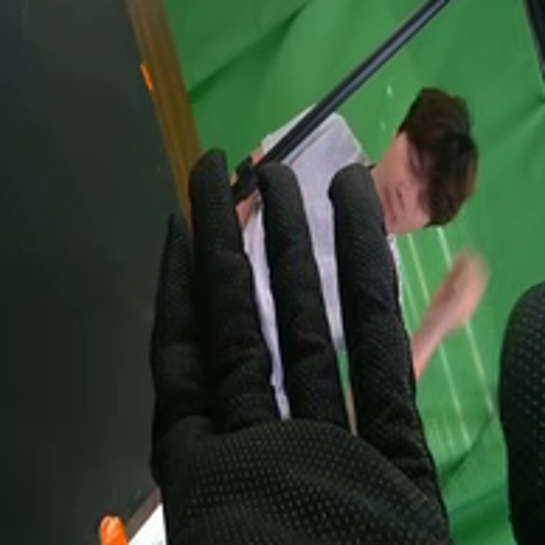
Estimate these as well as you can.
The depth at the surface at x=318, y=18 is 0.76 meters.
Seen from the camera, the surface at x=113, y=161 lies at a depth of 0.29 meters.
By my estimate, the surface at x=442, y=46 is 0.83 meters from the camera.
